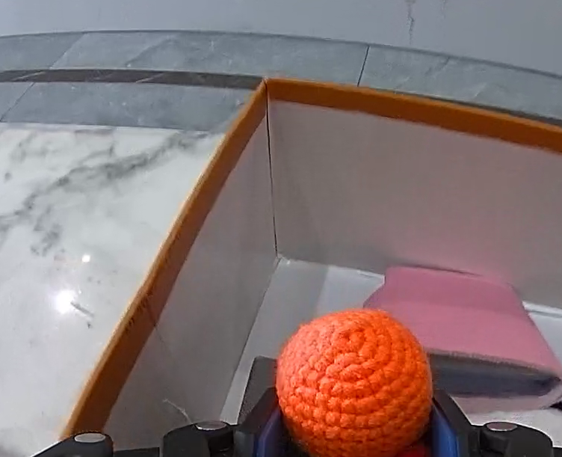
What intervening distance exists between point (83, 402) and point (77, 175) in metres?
0.27

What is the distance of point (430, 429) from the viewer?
124 mm

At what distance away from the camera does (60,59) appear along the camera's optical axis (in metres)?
1.36

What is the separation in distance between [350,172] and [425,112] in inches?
1.88

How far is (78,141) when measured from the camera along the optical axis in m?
0.40

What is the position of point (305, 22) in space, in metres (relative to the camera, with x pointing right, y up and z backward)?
(0.048, 0.500, -1.288)

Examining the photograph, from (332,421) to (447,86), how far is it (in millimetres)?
1166

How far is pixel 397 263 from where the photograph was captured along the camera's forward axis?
28.1 cm

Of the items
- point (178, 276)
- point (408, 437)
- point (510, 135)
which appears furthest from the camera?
point (510, 135)

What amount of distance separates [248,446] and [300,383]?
0.02 metres

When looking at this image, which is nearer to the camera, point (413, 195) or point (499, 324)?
point (499, 324)

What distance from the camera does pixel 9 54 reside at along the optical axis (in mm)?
1421

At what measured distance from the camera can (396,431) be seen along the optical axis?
0.12 m

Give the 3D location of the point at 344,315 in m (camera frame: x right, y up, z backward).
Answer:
(0.015, -0.021, -0.133)

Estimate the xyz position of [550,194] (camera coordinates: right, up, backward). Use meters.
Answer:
(0.115, 0.016, -0.220)

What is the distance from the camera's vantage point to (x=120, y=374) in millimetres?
147

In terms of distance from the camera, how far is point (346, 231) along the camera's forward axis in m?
0.28

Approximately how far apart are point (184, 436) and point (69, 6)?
5.102 ft

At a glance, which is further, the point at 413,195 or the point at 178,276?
the point at 413,195

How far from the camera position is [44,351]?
27.6 centimetres

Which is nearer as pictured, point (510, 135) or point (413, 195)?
point (510, 135)

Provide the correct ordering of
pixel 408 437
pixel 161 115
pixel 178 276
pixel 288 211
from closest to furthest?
pixel 408 437
pixel 178 276
pixel 288 211
pixel 161 115
